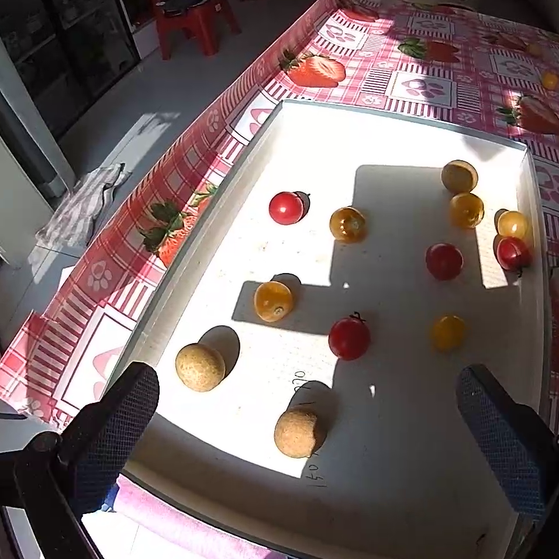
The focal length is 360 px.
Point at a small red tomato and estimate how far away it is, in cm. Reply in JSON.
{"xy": [444, 259], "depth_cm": 19.9}
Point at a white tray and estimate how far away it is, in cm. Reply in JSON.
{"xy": [398, 494], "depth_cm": 14.6}
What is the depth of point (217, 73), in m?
1.580
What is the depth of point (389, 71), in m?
0.373
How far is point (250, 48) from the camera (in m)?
1.735
